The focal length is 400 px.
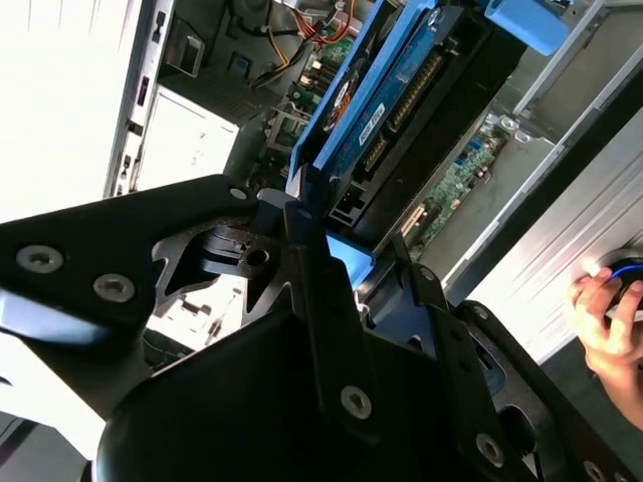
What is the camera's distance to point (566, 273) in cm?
53.1

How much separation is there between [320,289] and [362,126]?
2.73 inches

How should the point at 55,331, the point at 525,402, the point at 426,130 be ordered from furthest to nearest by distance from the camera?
the point at 426,130
the point at 525,402
the point at 55,331

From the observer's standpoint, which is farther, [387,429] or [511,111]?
[511,111]

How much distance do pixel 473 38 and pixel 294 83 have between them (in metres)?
0.383

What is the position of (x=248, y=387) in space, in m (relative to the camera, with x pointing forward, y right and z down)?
(0.067, -0.012, 0.025)

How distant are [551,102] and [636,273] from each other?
23.7cm

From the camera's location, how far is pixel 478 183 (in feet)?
1.543

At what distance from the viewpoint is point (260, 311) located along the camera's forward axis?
0.335ft

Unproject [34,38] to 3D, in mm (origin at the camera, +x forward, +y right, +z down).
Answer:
(322, -233, -164)

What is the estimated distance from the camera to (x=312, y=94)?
0.458 metres

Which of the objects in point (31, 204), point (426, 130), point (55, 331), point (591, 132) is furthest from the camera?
point (31, 204)

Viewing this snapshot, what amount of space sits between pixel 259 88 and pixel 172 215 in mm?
416

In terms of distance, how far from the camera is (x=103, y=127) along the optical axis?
356 mm

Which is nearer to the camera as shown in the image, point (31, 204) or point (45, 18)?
point (45, 18)

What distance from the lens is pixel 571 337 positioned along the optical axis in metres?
0.579

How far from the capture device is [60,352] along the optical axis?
0.063m

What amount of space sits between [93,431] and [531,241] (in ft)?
1.824

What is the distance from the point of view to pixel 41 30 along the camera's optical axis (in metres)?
0.317

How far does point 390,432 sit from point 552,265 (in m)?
0.550

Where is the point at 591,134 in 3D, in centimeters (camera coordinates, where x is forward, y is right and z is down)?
(28.7, 19.8, -7.7)

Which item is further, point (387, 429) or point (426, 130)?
point (426, 130)

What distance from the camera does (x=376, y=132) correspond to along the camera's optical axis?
0.126 meters
